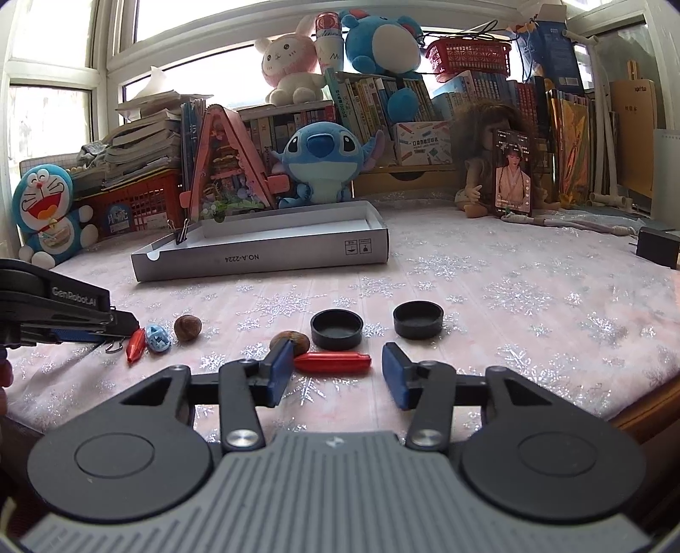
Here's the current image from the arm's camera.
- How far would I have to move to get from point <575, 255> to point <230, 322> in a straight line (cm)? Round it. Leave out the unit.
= 37
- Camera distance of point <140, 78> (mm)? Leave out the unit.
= 744
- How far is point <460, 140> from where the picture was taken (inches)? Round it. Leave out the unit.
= 22
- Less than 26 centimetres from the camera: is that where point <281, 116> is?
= no
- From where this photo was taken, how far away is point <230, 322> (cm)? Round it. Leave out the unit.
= 23
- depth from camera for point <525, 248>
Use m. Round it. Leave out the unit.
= 0.33
